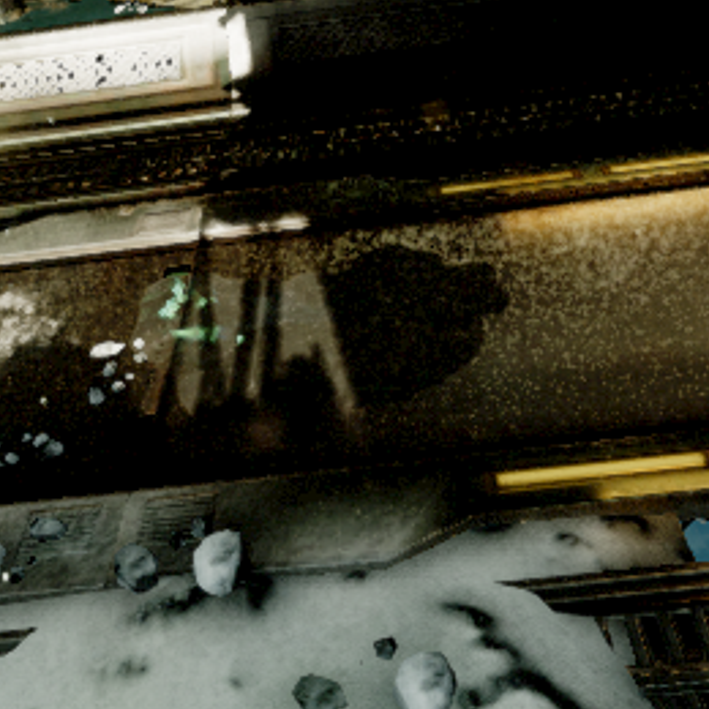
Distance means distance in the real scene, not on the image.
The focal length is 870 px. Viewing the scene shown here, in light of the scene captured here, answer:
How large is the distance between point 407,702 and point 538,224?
2205 millimetres

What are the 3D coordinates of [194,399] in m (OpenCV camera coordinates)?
(-0.56, 0.14, 3.11)

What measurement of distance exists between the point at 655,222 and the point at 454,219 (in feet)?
2.77

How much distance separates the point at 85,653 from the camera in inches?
92.4

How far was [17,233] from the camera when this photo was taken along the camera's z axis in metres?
4.13

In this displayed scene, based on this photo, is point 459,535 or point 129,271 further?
point 129,271

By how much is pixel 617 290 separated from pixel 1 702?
93.1 inches

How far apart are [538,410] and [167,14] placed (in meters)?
3.71

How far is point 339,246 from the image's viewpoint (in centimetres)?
374

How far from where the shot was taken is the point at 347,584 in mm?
2422

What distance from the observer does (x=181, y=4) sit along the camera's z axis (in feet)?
17.4

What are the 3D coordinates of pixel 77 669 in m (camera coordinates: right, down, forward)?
(-0.69, 0.77, 2.32)

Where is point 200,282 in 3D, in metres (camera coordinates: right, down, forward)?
(-0.65, -0.33, 3.68)

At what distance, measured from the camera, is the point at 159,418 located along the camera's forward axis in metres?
3.06

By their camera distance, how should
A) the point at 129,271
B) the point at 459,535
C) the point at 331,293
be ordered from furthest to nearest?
the point at 129,271, the point at 331,293, the point at 459,535

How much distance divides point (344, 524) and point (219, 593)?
398 mm

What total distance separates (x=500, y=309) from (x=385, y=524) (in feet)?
3.55

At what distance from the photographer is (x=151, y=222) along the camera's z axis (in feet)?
13.3

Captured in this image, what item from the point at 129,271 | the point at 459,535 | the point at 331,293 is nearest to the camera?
the point at 459,535

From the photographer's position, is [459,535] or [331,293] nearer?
[459,535]

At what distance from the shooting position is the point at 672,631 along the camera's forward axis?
2205 mm

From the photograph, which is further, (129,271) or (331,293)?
(129,271)

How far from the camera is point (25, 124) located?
17.0ft
